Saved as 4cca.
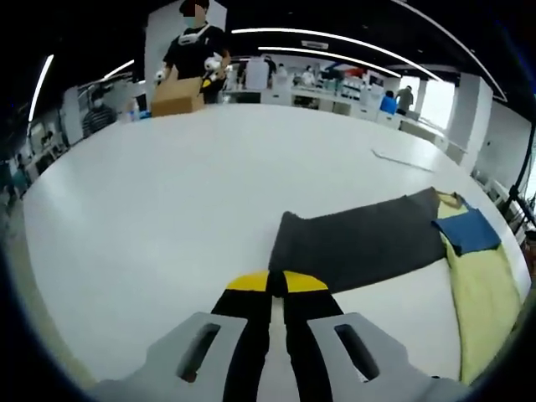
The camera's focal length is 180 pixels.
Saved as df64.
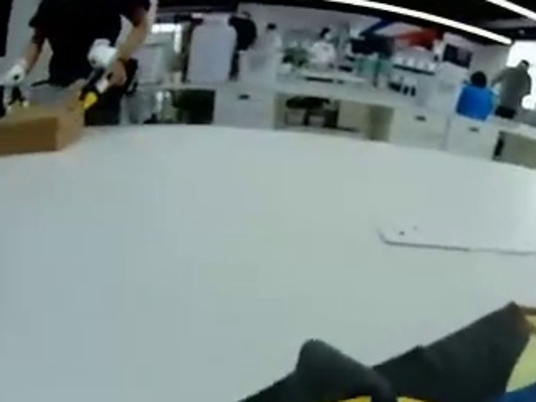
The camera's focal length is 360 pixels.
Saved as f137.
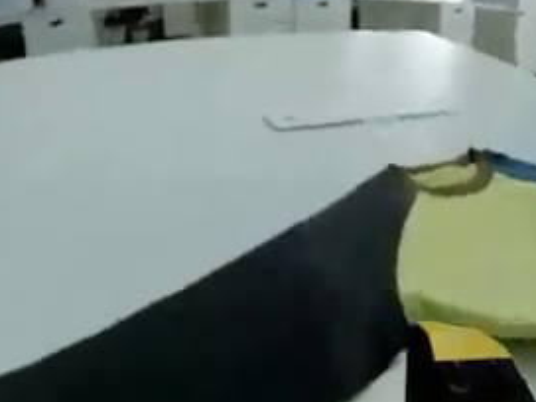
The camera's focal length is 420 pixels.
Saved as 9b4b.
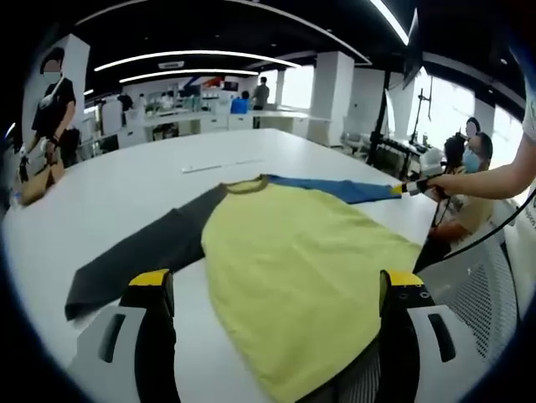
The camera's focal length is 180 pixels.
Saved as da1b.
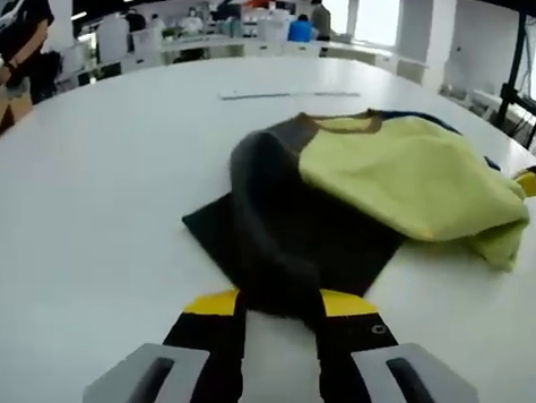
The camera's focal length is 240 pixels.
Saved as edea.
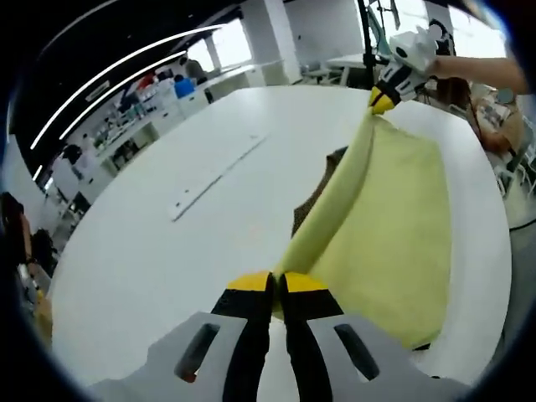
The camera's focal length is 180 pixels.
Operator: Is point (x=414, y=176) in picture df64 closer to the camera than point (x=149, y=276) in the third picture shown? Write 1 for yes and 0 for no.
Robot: 0
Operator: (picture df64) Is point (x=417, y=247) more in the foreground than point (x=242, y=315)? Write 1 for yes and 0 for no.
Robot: 0
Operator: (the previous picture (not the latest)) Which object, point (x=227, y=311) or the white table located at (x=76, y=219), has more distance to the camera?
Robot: the white table located at (x=76, y=219)
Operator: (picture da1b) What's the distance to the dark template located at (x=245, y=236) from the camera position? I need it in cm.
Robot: approximately 15.0 centimetres
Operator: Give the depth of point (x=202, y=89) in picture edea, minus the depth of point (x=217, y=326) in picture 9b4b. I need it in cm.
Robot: 166.9 centimetres
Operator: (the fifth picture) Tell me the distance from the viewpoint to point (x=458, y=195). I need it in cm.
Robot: approximately 14.3 centimetres
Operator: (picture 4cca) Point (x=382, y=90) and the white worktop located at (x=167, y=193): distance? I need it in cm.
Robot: approximately 265.1 centimetres
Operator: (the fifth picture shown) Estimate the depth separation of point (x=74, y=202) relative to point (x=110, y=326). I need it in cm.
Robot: approximately 7.8 centimetres
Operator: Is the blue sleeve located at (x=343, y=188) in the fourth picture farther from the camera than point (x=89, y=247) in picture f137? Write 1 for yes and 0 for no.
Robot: 1
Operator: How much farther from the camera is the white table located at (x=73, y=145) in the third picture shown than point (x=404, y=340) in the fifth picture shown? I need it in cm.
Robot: 35.8 centimetres
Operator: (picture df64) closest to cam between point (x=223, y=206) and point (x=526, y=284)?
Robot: point (x=526, y=284)
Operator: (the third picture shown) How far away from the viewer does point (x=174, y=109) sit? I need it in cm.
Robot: approximately 55.6 centimetres
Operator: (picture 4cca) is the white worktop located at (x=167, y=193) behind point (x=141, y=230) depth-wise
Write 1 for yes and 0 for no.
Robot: 1
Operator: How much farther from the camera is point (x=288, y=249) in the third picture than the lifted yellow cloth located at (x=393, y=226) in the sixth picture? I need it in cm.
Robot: 13.0 centimetres
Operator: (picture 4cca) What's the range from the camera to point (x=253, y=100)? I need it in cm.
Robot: approximately 224.9 centimetres
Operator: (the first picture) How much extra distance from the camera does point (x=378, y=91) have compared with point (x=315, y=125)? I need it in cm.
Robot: approximately 116.7 centimetres
